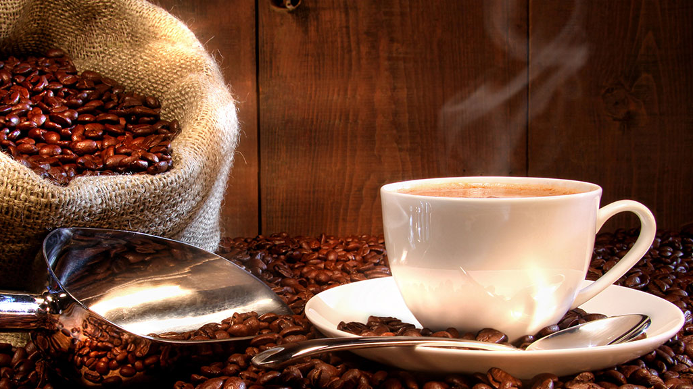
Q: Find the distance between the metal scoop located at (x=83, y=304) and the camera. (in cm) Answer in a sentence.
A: Along the camera's viewing axis, the metal scoop located at (x=83, y=304) is 41.2 centimetres out.
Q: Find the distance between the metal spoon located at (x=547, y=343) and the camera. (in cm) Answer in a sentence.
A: Along the camera's viewing axis, the metal spoon located at (x=547, y=343) is 39.7 centimetres out.
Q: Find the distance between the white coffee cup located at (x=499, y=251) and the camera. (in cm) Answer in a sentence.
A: Along the camera's viewing axis, the white coffee cup located at (x=499, y=251) is 38.6 centimetres out.
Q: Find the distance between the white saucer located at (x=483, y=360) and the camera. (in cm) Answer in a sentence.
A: Along the camera's viewing axis, the white saucer located at (x=483, y=360) is 36.1 centimetres out.
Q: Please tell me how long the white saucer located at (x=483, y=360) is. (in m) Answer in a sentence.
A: The object referred to as the white saucer located at (x=483, y=360) is roughly 0.139 metres long.
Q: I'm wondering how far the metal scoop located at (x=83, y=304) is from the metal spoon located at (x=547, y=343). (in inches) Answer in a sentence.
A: The distance of the metal spoon located at (x=547, y=343) from the metal scoop located at (x=83, y=304) is about 7.3 inches.
